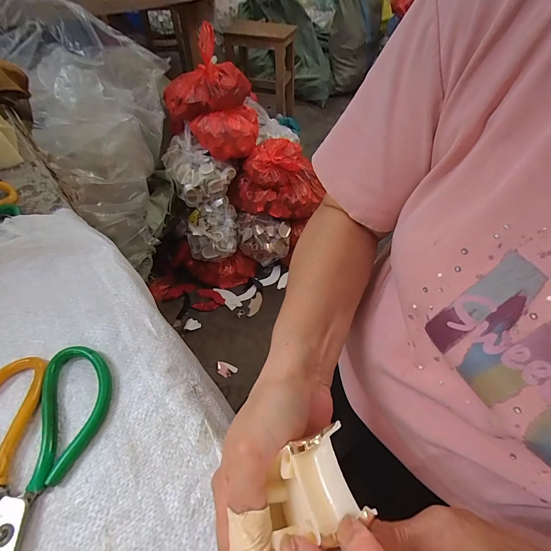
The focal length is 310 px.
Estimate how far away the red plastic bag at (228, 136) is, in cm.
103.2
